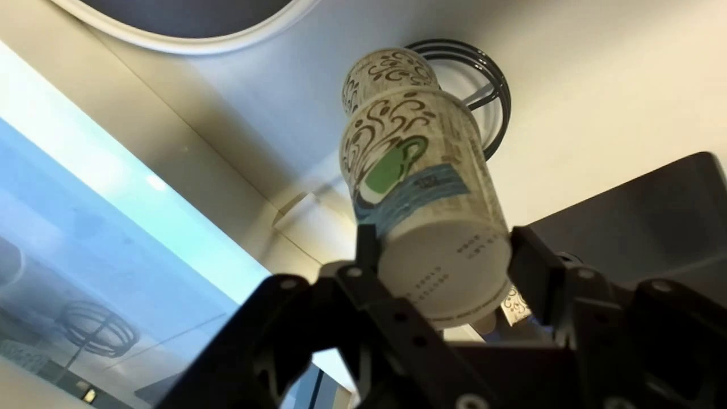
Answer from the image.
the depth at the spot at (x=535, y=150) (centimeters)?
49.8
Tell me how far into the scene the spot at (x=299, y=157) sits, measured from the camera. Measure in centimeters.
56.7
How far off is the spot at (x=101, y=83) from whoever took this picture (centimeters)?
49.3
How far into the scene is the spot at (x=610, y=20), counting from the camera (centimeters)?
40.6
Given 29 cm, is the spot at (x=598, y=53) nearer the camera than that? (Y/N)
N.
What's the camera depth reading for the spot at (x=602, y=372) (centimeters)?
7.7
what depth is the spot at (x=476, y=49) at
Measure in centimeters.
44.0
